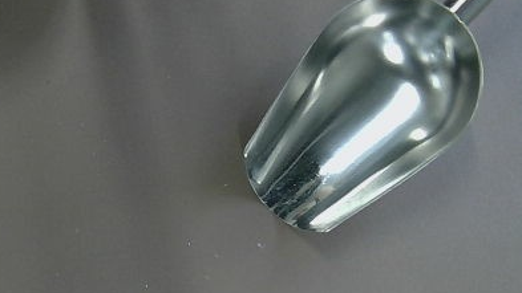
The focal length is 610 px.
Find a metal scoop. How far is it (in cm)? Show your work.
Position in the image: (384, 90)
Endpoints: (349, 5), (477, 98)
Span in the image = √((477 - 349)² + (98 - 5)²) = 158 px
True span ≈ 8.8 cm
Depth = focal length × true span / span in the image = 610 × 8.8 / 158 = 34.0 cm
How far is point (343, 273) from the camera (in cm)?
37.8
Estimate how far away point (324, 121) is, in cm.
35.6
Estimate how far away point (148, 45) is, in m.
0.390
